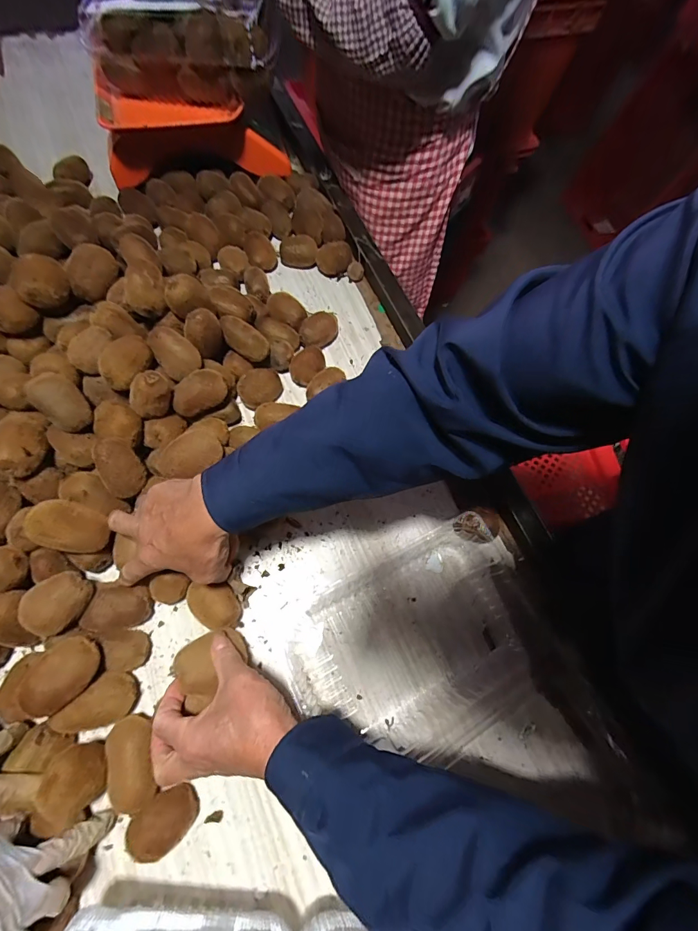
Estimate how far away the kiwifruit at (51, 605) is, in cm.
38.4
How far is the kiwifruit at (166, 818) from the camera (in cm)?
36.0
